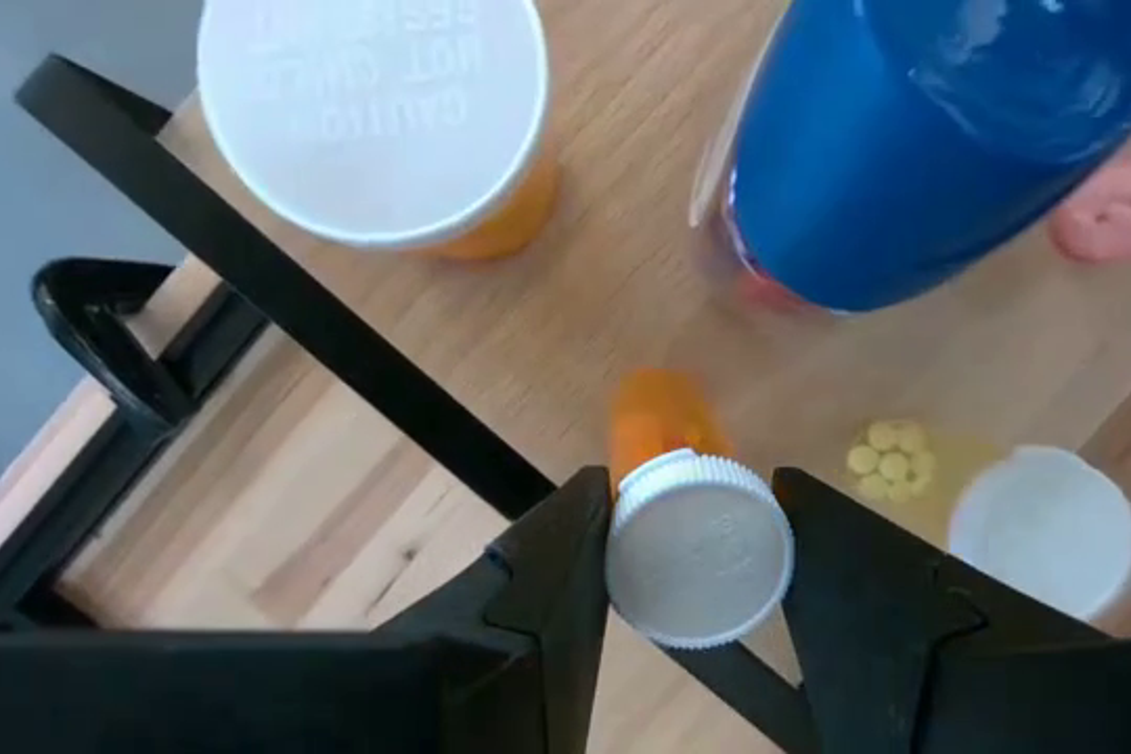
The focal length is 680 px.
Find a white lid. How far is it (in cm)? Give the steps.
Location: (373, 107)
Endpoints: (210, 129), (543, 129)
Span in pixels = 543 - 210 = 333 px
True span ~ 4.4 cm
Distance = focal length * true span / span in pixels = 680 * 4.4 / 333 = 9.0 cm
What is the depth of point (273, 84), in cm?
8.8
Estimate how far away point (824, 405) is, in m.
0.162
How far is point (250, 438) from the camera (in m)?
0.303
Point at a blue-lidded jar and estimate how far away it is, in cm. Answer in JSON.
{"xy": [951, 126], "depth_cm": 6.7}
